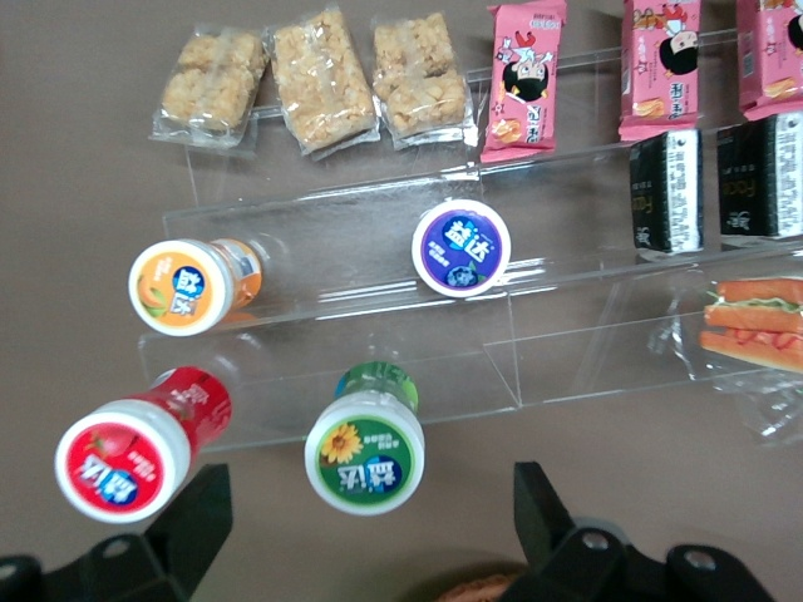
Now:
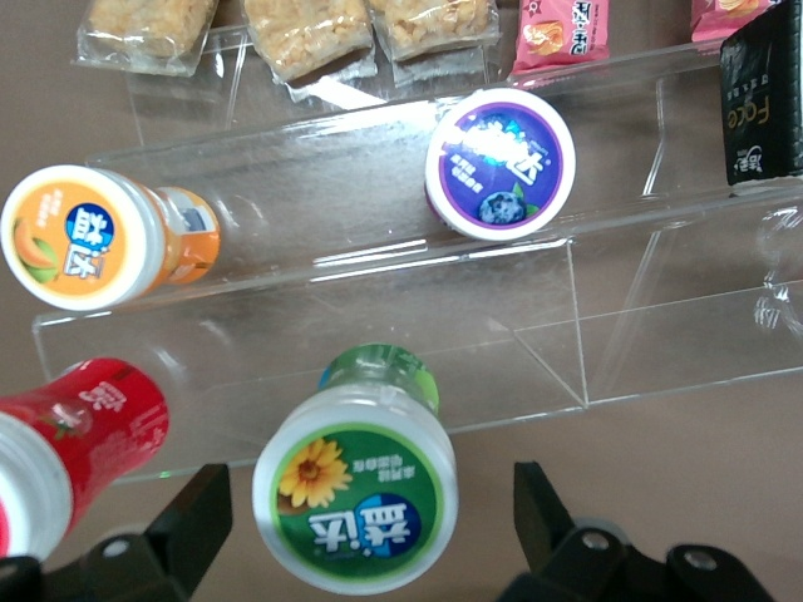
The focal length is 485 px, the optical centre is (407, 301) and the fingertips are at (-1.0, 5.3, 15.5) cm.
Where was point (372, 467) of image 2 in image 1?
[374, 440]
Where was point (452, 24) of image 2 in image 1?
[437, 116]
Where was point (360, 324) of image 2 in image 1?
[365, 345]
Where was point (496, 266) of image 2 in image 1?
[459, 310]
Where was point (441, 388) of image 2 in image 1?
[420, 392]
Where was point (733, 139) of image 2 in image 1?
[635, 218]
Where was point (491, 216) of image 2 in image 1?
[454, 281]
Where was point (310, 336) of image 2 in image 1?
[330, 354]
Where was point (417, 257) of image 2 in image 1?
[405, 302]
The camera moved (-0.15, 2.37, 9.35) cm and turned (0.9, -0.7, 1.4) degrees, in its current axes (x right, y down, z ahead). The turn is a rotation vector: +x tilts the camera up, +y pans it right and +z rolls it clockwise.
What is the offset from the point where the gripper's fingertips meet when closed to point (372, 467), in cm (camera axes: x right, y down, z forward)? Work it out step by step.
Match in image 1: (374, 440)
Lens distortion: small
With the camera's turn undone = (374, 440) rotated by (-0.9, 0.7, -1.4) degrees = (383, 449)
Disparity in y = 449 − 467 = -18 px
Pixels from centre = 449 − 301 = 148 px
Depth = (focal length × move down − pixels from centre × move ahead) / disparity = (485 × 2.37 − 148 × 9.35) / (-18) = (1149.45 − 1383.8) / (-18) = -234.35 / (-18) = 13.0 cm
Right of the camera = (x − centre x) × depth / focal length = (372 − 407) × 13.0 / 485 = -0.9 cm
Down from the camera = (y − centre y) × depth / focal length = (467 − 301) × 13.0 / 485 = 4.4 cm
From the fingertips = (right, down, depth) − fingertips = (-0.9, 4.4, 13.0) − (-1.0, 5.3, 15.5) = (0.1, -0.9, -2.5) cm
If I closed now, would that point be between the fingertips? maybe
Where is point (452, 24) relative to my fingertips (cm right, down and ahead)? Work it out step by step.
Match in image 1: (437, 116)
Lens distortion: small
With the camera's turn undone = (437, 116) rotated by (-0.9, 0.7, -1.4) degrees = (438, 124)
Disparity in y = 124 − 24 = 100 px
Pixels from centre = 124 − 301 = -177 px
Depth = (focal length × move down − pixels from centre × move ahead) / disparity = (485 × 2.37 − (-177) × 9.35) / 100 = (1149.45 − (-1654.95)) / 100 = 2804.4 / 100 = 28.0 cm
Right of the camera ≈ 2.6 cm
Down from the camera ≈ -16.2 cm
From the fingertips = (right, down, depth) − fingertips = (2.6, -16.2, 28.0) − (-1.0, 5.3, 15.5) = (3.6, -21.5, 12.5) cm
If I closed now, would that point be between the fingertips? no
